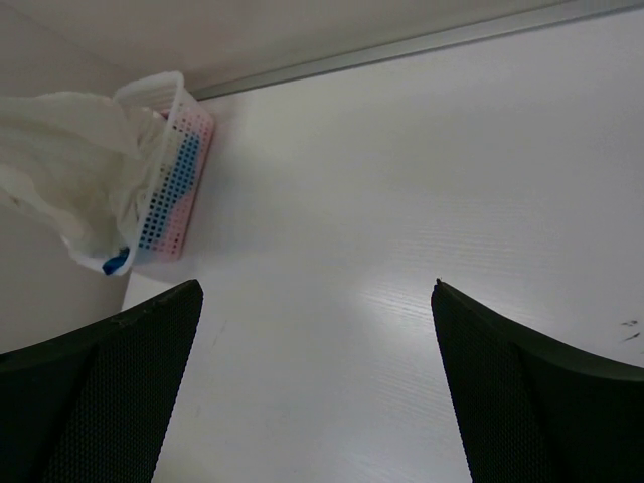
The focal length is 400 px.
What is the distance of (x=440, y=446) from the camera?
0.373 metres

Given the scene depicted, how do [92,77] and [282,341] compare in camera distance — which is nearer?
[282,341]

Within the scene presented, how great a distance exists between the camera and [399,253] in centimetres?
44.8

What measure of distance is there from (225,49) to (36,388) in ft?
2.277

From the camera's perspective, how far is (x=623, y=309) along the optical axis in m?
0.316

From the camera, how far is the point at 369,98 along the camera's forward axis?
1.731 ft

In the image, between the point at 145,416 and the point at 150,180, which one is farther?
the point at 150,180

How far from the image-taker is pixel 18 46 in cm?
67.5

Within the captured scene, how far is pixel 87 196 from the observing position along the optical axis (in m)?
0.591

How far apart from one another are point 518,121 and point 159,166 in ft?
1.669

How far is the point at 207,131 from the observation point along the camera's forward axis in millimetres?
710

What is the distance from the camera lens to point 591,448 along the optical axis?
0.061 m

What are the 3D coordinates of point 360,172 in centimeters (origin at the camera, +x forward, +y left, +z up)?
(50.8, -3.8, 8.5)

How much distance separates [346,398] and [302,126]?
385 mm

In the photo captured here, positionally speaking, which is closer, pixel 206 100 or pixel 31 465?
pixel 31 465

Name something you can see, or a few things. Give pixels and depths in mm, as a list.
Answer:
- table [403,151]: 477 mm
- lattice basket [166,201]: 644 mm

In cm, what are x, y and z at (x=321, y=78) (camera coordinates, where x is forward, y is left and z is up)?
(59.2, 1.4, 24.0)

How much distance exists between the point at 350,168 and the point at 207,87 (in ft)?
1.436
